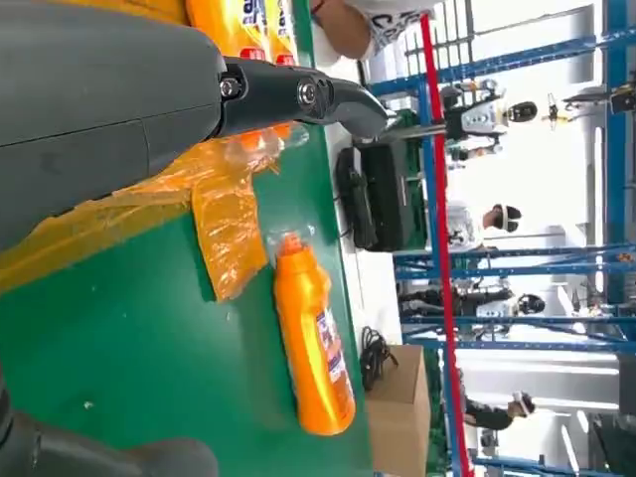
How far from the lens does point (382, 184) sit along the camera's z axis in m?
0.907

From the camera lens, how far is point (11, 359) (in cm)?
22.9

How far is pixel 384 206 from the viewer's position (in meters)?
0.916

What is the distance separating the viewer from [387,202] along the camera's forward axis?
2.998 ft
